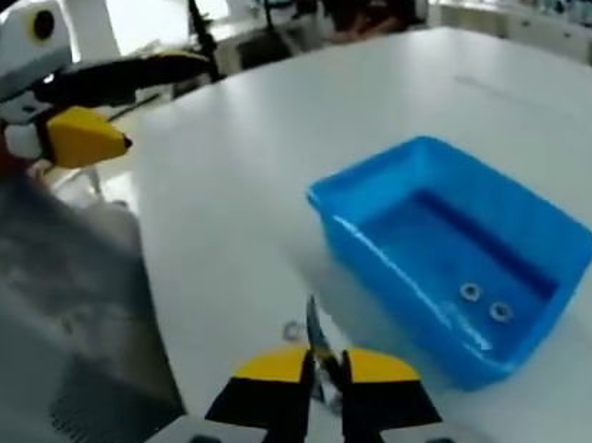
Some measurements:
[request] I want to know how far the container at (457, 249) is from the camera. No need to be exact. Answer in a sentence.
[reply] From the viewpoint of this photo, the container at (457, 249) is 8 in away.
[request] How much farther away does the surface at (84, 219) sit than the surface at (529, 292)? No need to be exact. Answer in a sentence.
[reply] Relative to the camera, the surface at (84, 219) is deeper than the surface at (529, 292) by 3 in.
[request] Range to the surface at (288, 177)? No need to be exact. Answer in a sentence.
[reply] The surface at (288, 177) has a depth from the camera of 13 in.
